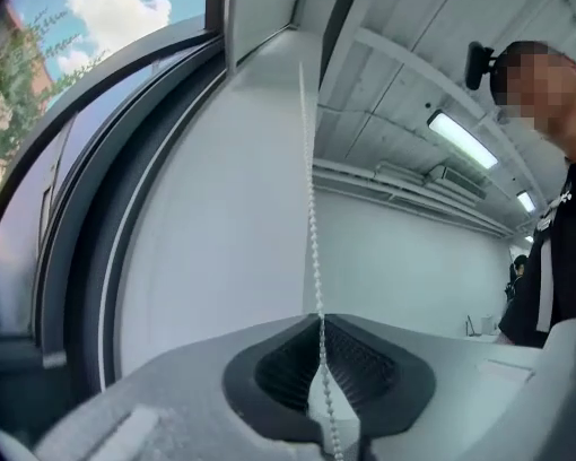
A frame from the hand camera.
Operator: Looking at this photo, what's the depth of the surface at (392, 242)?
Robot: That's 1.99 m.
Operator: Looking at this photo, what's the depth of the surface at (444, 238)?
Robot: That's 2.12 m.
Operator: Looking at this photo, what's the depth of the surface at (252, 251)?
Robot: That's 0.20 m.
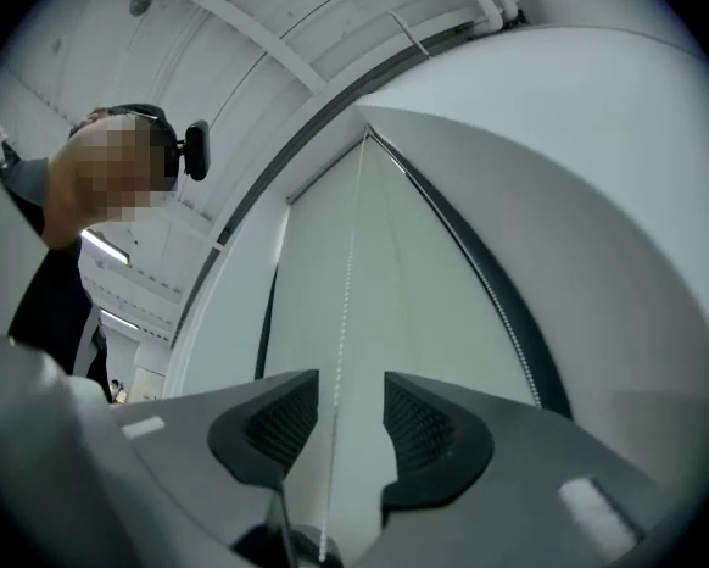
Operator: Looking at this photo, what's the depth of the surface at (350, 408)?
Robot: That's 0.34 m.
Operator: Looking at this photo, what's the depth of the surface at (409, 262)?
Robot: That's 0.41 m.
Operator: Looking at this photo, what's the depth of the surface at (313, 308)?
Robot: That's 0.56 m.
